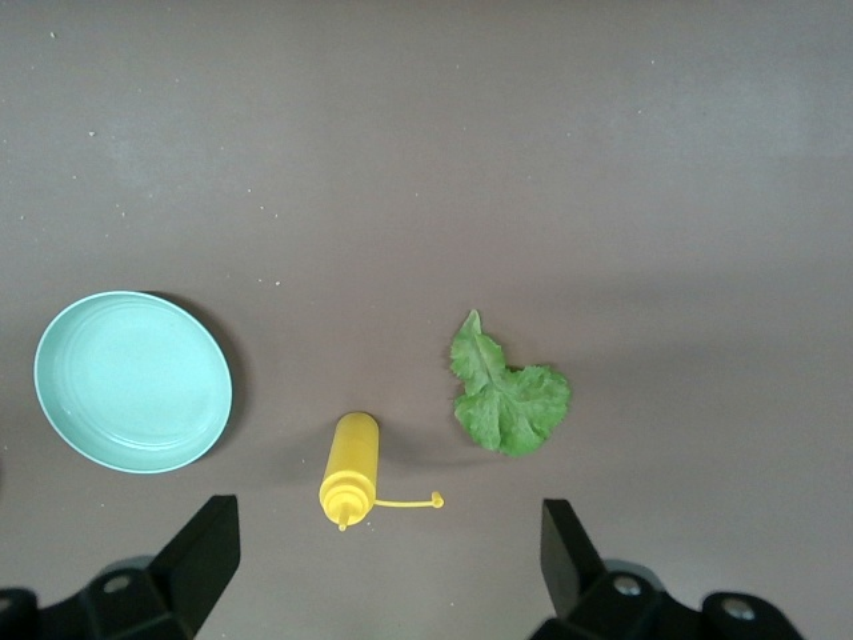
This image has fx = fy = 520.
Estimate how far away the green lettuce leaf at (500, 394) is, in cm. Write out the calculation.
Actual size: about 14.2 cm
Opposite edges: (450, 357), (551, 432)
Size in the image = sqrt((551 - 450)^2 + (432 - 357)^2) = 126 px
Distance from the camera = focal length * actual size / size in the image = 520 * 14.2 / 126 = 58.6 cm
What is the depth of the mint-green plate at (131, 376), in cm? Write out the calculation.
Actual size: about 19.8 cm
Opposite edges: (62, 312), (203, 452)
Size in the image = sqrt((203 - 62)^2 + (452 - 312)^2) = 199 px
Distance from the camera = focal length * actual size / size in the image = 520 * 19.8 / 199 = 51.7 cm
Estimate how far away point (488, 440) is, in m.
0.56
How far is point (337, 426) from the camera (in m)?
0.55
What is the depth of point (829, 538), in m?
0.62
